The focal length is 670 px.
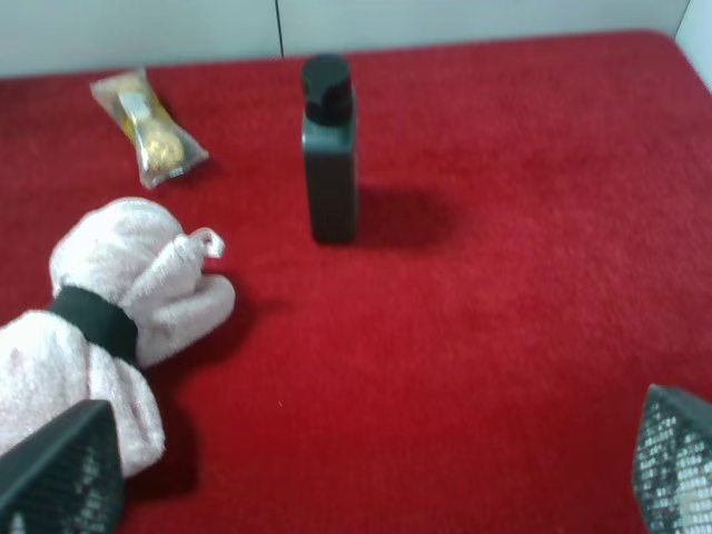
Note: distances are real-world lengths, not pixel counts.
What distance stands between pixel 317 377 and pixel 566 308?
178 mm

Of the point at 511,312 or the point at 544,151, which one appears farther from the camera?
the point at 544,151

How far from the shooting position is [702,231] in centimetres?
50.5

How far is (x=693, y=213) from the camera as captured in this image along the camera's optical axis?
0.517 metres

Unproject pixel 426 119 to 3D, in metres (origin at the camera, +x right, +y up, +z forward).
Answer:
(0.064, 0.133, 0.588)

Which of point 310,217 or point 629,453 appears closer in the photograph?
point 629,453

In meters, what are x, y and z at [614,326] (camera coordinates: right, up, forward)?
(0.175, -0.037, 0.454)

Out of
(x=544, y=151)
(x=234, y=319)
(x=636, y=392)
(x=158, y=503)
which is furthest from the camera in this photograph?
(x=544, y=151)

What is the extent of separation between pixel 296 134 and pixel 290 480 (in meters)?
0.303

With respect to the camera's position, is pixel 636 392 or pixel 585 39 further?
pixel 585 39

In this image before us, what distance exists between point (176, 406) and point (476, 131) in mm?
336

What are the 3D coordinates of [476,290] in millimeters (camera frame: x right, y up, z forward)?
(87, -14, 474)

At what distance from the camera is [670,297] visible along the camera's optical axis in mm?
469

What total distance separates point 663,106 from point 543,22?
0.141m

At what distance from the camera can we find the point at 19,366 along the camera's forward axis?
0.355 metres

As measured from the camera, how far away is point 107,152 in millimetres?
567

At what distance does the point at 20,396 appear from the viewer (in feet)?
1.144

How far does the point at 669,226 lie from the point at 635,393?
15.2 centimetres

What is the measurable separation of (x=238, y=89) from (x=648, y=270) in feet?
1.251

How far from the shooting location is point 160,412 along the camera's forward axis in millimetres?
421

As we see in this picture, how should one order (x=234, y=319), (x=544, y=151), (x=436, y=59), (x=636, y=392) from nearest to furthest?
(x=636, y=392) < (x=234, y=319) < (x=544, y=151) < (x=436, y=59)

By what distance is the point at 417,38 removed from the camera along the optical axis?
645 mm

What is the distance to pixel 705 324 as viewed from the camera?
0.455 m
